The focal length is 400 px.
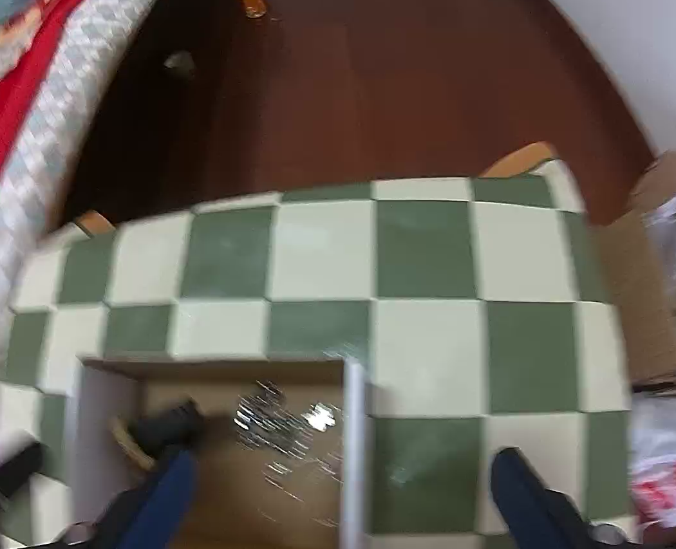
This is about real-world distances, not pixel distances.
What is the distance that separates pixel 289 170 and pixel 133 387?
70.0 cm

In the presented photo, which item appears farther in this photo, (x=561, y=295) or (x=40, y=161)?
(x=40, y=161)

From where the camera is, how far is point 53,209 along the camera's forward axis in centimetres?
44.4

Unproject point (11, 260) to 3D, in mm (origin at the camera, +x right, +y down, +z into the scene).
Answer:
(-398, -38, 368)

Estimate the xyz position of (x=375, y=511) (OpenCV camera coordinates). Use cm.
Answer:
(2.4, 14.8, 21.8)

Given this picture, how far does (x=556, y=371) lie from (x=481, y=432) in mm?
69

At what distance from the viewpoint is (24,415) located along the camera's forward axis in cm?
27.2

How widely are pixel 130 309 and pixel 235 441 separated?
14.3 cm

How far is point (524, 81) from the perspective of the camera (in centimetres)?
94.6

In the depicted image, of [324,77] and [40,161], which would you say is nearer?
[40,161]

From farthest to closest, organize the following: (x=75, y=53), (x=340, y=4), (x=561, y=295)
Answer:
(x=340, y=4)
(x=75, y=53)
(x=561, y=295)

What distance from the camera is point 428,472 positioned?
224 mm

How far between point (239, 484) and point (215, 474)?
1.8 cm

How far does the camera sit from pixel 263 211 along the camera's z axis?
12.31 inches

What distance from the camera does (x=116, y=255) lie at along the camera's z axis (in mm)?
319

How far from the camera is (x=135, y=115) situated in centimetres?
106.1

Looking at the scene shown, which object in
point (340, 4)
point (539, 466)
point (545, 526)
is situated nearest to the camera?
point (545, 526)

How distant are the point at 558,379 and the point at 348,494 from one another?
16.8 cm

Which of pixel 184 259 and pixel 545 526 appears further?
pixel 184 259

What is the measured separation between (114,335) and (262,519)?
0.620 ft

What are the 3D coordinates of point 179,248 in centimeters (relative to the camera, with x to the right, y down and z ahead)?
(-13.0, -2.5, 31.0)

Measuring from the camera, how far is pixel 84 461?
0.627ft

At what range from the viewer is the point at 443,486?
21.9cm
